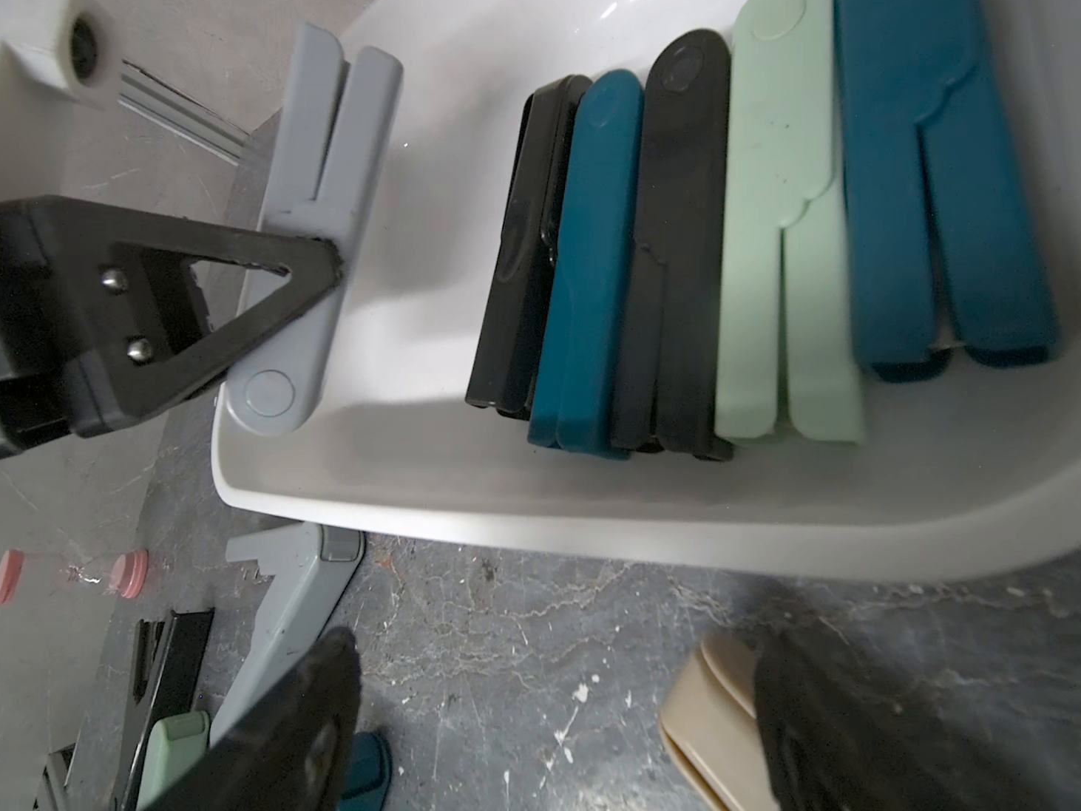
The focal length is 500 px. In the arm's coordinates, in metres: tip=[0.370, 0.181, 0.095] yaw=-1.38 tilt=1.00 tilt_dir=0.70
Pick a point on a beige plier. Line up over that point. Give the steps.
Beige plier: pixel (708, 707)
Where the gripper would land: (726, 621)
Error right in the picture ≈ 0.005 m (measured parallel to the ground, though from here the point appears left of the landing spot)
Error up in the picture ≈ -0.016 m
Picture right, in the arm's axes = (cos(yaw), sin(yaw)) = (cos(-1.38), sin(-1.38)) = (0.190, -0.982)
Picture up, in the arm's axes = (-sin(yaw), cos(yaw)) = (0.982, 0.190)
Move = error right × picture right + error up × picture up = 0.005 × (0.190, -0.982) + (-0.016) × (0.982, 0.190) = (-0.015, -0.008) m
Goal = tip + move = (0.370, 0.181) + (-0.015, -0.008) = (0.355, 0.173) m
Length of the move = √((-0.015)² + (-0.008)²) = 0.017 m
Lined up before the move (within 0.02 m)? 0.017 < 0.02, so yes
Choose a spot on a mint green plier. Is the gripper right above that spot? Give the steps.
Mint green plier: pixel (777, 208)
Where the gripper would land: (726, 621)
Error right in the picture ≈ 0.040 m
Error up in the picture ≈ 0.107 m
Picture right, in the arm's axes = (cos(yaw), sin(yaw)) = (cos(-1.38), sin(-1.38)) = (0.190, -0.982)
Picture up, in the arm's axes = (-sin(yaw), cos(yaw)) = (0.982, 0.190)
Move = error right × picture right + error up × picture up = 0.040 × (0.190, -0.982) + 0.107 × (0.982, 0.190) = (0.113, -0.019) m
Goal = tip + move = (0.370, 0.181) + (0.113, -0.019) = (0.483, 0.162) m
Length of the move = √(0.113² + (-0.019)²) = 0.115 m
Lined up (within 0.02 m)? 0.115 ≥ 0.02, so no
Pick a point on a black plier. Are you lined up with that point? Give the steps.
Black plier: pixel (523, 247)
Where the gripper would land: (726, 621)
Error right in the picture ≈ -0.053 m
Error up in the picture ≈ 0.127 m
Picture right, in the arm's axes = (cos(yaw), sin(yaw)) = (cos(-1.38), sin(-1.38)) = (0.190, -0.982)
Picture up, in the arm's axes = (-sin(yaw), cos(yaw)) = (0.982, 0.190)
Move = error right × picture right + error up × picture up = -0.053 × (0.190, -0.982) + 0.127 × (0.982, 0.190) = (0.115, 0.076) m
Goal = tip + move = (0.370, 0.181) + (0.115, 0.076) = (0.485, 0.257) m
Length of the move = √(0.115² + 0.076²) = 0.138 m
Lined up (within 0.02 m)? 0.138 ≥ 0.02, so no
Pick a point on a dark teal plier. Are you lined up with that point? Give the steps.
Dark teal plier: pixel (590, 253)
Where the gripper would land: (726, 621)
Error right in the picture ≈ -0.024 m
Error up in the picture ≈ 0.116 m
Picture right, in the arm's axes = (cos(yaw), sin(yaw)) = (cos(-1.38), sin(-1.38)) = (0.190, -0.982)
Picture up, in the arm's axes = (-sin(yaw), cos(yaw)) = (0.982, 0.190)
Move = error right × picture right + error up × picture up = -0.024 × (0.190, -0.982) + 0.116 × (0.982, 0.190) = (0.109, 0.046) m
Goal = tip + move = (0.370, 0.181) + (0.109, 0.046) = (0.479, 0.227) m
Length of the move = √(0.109² + 0.046²) = 0.118 m
Lined up (within 0.02 m)? 0.118 ≥ 0.02, so no
